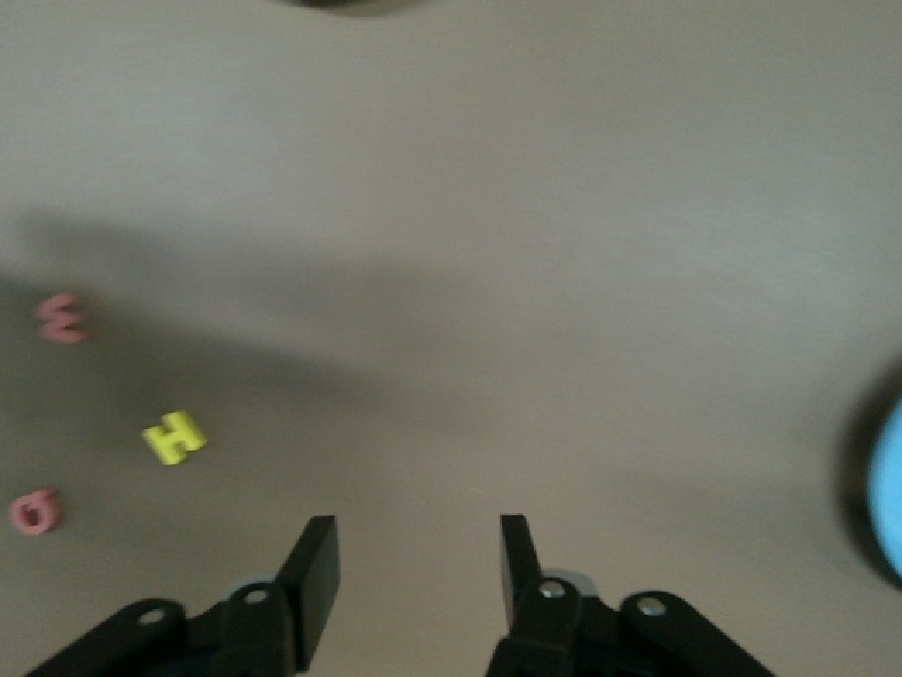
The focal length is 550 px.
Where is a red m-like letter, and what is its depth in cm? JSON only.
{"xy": [62, 318], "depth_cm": 38.5}
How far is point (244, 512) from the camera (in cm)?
40.1
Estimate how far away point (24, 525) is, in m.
0.413
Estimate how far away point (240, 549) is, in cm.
40.6
